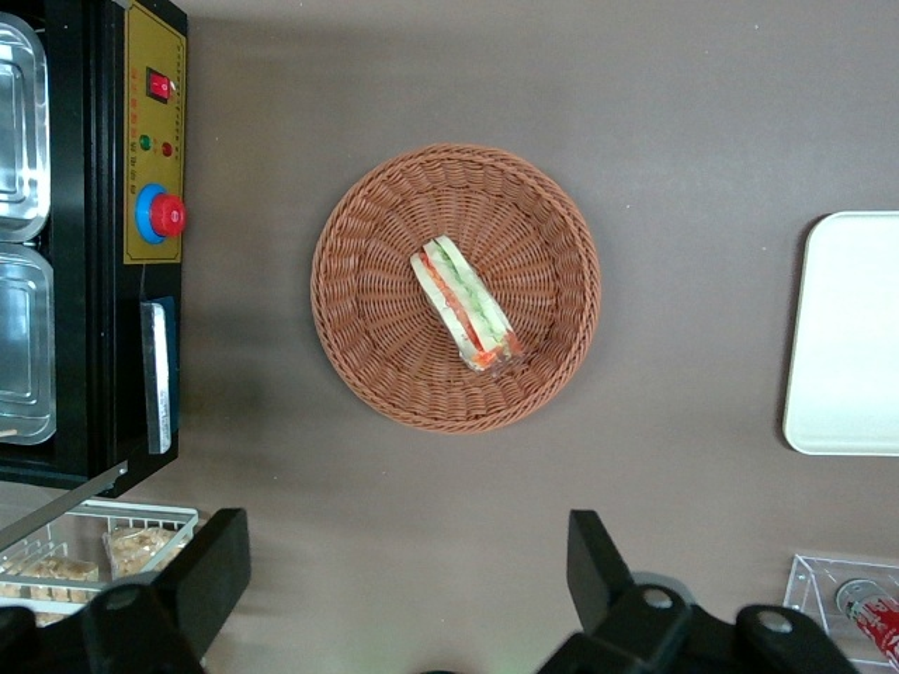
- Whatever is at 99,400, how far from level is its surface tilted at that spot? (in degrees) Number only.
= 22
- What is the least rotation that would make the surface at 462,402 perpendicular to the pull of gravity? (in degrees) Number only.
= 48
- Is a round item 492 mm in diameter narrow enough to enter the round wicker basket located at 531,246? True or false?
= false
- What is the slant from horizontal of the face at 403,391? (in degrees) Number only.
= 51
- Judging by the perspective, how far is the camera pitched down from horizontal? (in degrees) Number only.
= 78
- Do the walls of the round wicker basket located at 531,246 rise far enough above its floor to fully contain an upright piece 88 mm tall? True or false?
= false
